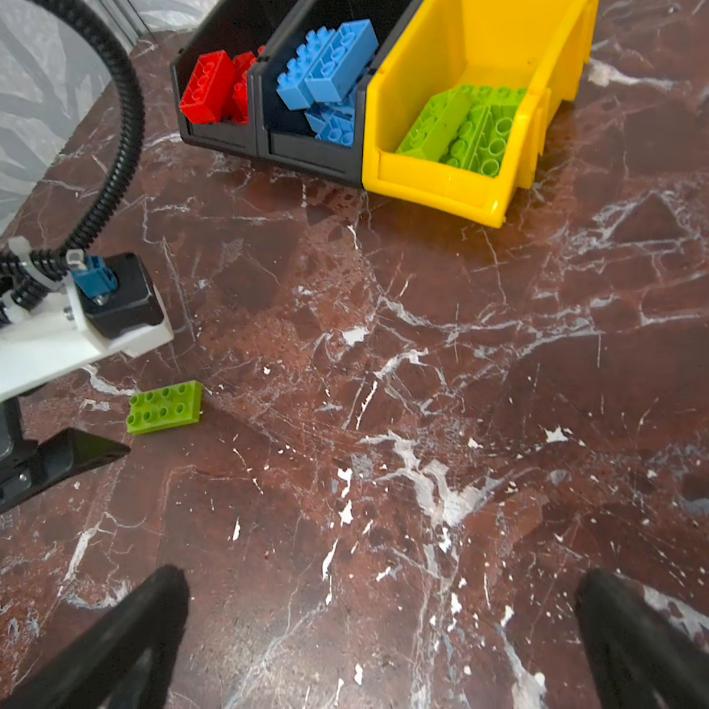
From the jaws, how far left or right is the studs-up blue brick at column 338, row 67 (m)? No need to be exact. 0.03 m to the left
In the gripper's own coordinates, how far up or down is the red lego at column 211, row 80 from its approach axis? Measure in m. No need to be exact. 0.14 m up
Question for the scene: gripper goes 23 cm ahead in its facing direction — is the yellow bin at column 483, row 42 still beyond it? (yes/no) yes
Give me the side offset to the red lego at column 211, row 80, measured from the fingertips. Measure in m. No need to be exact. 0.16 m to the left
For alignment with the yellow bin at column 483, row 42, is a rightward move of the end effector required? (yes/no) yes
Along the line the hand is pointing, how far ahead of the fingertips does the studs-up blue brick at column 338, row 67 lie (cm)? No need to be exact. 32 cm
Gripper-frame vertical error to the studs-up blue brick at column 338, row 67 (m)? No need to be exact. 0.14 m up
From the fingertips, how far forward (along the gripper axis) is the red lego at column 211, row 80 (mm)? 391 mm
